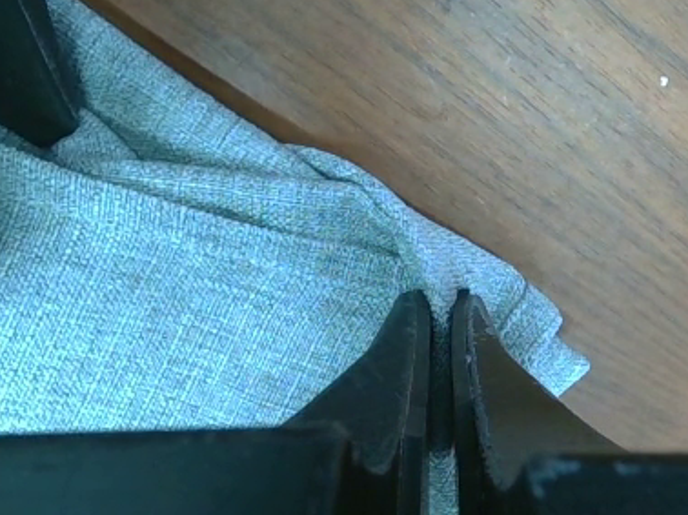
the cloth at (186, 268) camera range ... 143 millimeters
